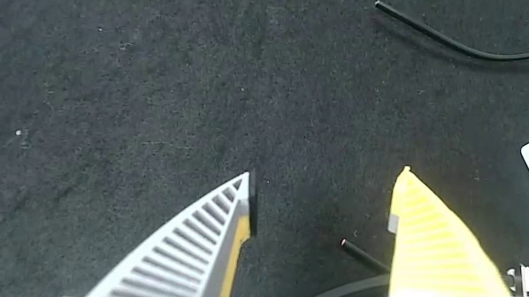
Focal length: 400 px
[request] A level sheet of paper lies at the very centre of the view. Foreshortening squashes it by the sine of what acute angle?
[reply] 74 degrees.
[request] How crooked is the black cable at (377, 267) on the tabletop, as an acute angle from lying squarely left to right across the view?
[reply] 34 degrees.
